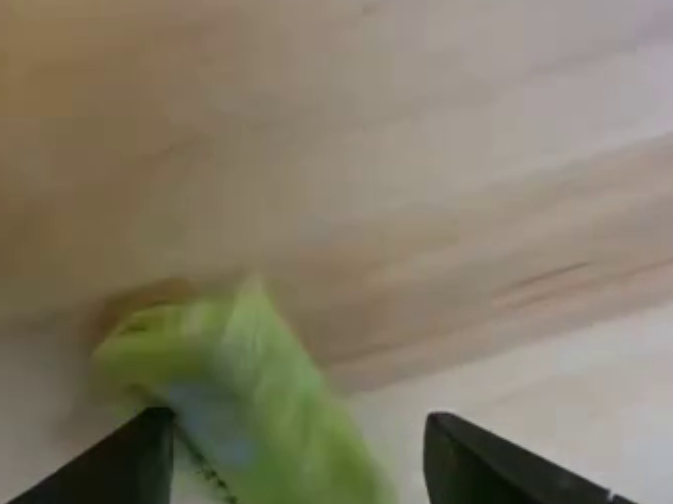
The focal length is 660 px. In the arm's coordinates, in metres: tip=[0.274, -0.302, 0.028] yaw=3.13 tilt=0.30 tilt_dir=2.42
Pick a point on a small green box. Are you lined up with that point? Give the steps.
Small green box: at (244, 440)
Going straight down, the gripper lands at: (299, 436)
Error right in the picture ≈ -0.009 m
Error up in the picture ≈ -0.001 m
Picture right, in the arm's axes = (cos(yaw), sin(yaw)) = (cos(3.13), sin(3.13)) = (-1.000, 0.012)
Picture up, in the arm's axes = (-sin(yaw), cos(yaw)) = (-0.012, -1.000)
Move = error right × picture right + error up × picture up = -0.009 × (-1.000, 0.012) + (-0.001) × (-0.012, -1.000) = (0.009, 0.001) m
Goal = tip + move = (0.274, -0.302) + (0.009, 0.001) = (0.283, -0.301) m
Distance to move = √(0.009² + 0.001²) = 0.009 m
Lined up (within 0.02 m)? 0.009 < 0.02, so yes
